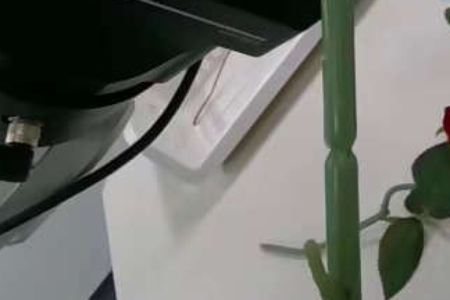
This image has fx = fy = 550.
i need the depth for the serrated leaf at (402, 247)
0.392 m.
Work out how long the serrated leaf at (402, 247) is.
0.060 m.
